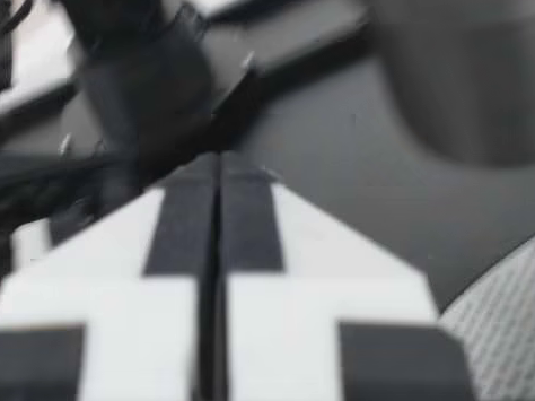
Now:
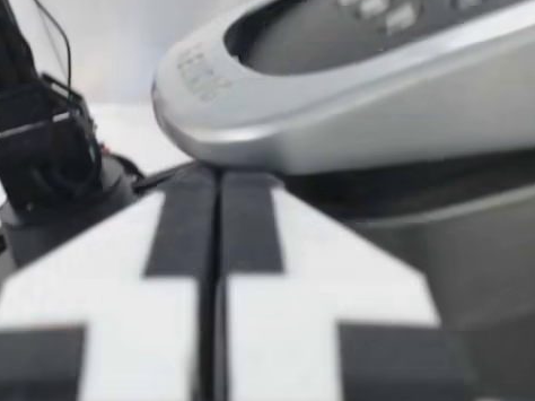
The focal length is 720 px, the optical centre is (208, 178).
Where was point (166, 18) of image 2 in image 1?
out of view
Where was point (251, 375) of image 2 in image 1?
on the gripper
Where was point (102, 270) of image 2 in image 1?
on the gripper
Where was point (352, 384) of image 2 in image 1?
on the gripper
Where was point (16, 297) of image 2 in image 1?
on the gripper
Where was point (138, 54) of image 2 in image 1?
out of view
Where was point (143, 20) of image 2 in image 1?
out of view
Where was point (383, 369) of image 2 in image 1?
on the gripper
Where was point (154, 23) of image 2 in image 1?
out of view
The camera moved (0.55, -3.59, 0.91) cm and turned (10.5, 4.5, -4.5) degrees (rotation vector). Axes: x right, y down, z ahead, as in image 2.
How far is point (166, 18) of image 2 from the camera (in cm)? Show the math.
In image 1: out of view, so can't triangulate
Estimated depth ≈ 90.0 cm
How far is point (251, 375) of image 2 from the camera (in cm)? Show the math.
In image 1: it moves with the camera, so can't triangulate
Estimated depth ≈ 6.0 cm
